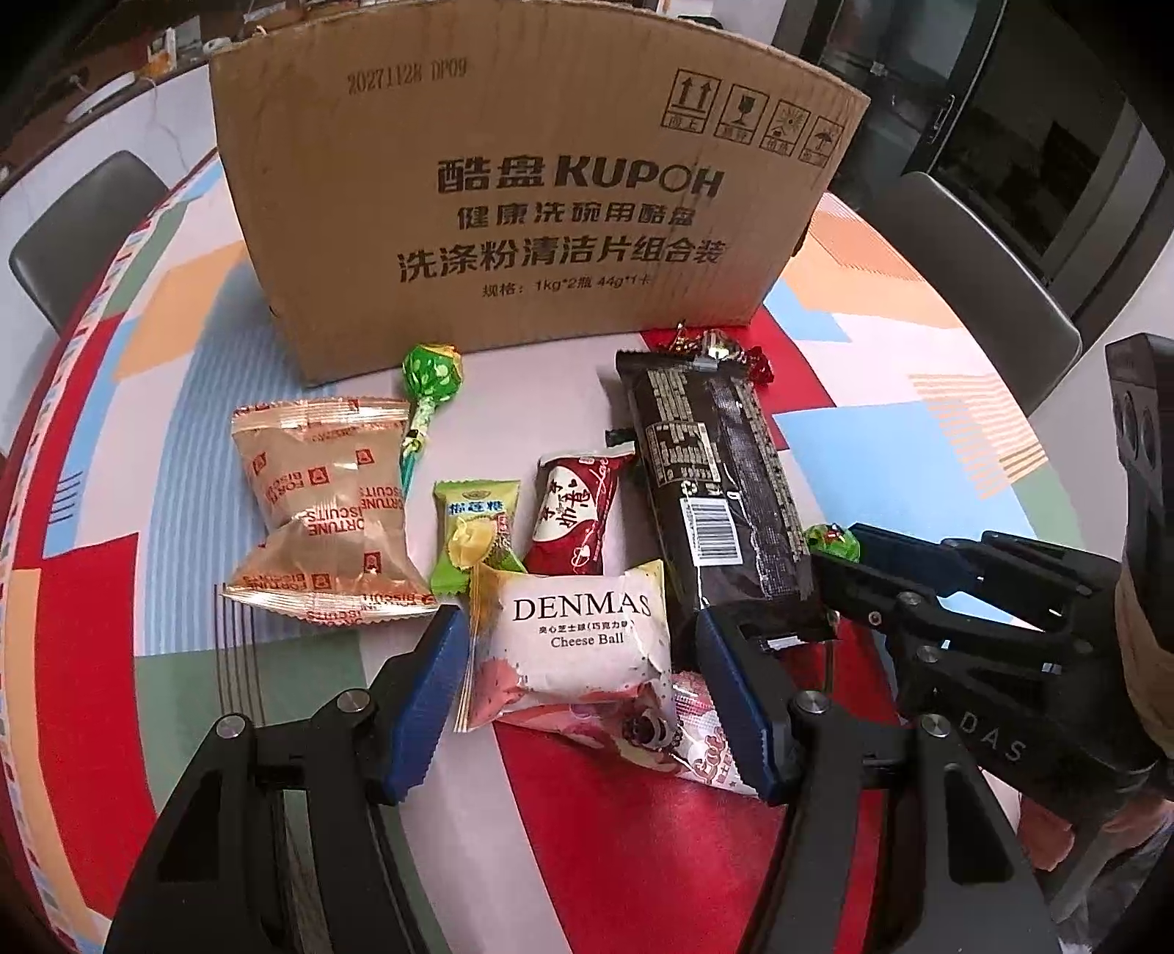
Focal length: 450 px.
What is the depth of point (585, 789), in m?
0.118
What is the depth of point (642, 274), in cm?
17.3
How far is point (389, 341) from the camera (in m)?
0.163
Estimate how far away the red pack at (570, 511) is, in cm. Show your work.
True size ~ 2.2 cm
Endpoints: (539, 505), (607, 518)
Size in pixels = sqrt((607 - 539)**2 + (518 - 505)**2) = 69 px
Depth = focal length * true size / size in pixels = 450 * 2.2 / 69 = 14.3 cm
